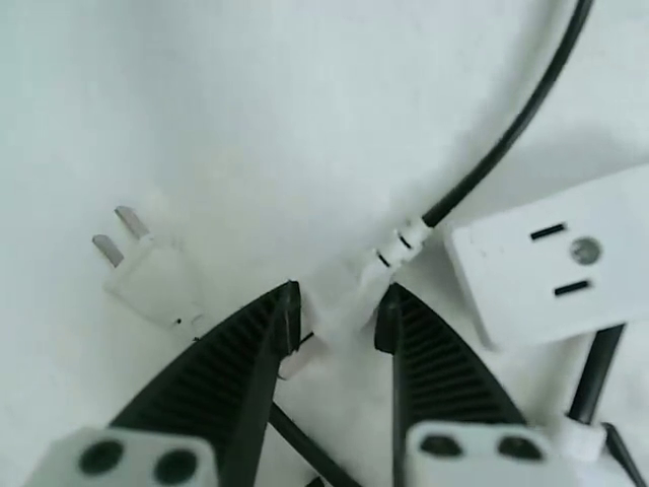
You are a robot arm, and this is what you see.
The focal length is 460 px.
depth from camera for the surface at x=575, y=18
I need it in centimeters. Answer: Around 10.1 cm.
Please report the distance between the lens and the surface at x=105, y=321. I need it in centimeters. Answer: Approximately 15.8 cm.
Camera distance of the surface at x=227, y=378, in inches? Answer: 3.8 in from the camera.
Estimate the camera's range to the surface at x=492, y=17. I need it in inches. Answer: About 4.3 in.
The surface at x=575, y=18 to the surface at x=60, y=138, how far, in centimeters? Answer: Looks like 15.2 cm.
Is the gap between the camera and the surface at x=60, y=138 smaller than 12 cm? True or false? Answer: False.
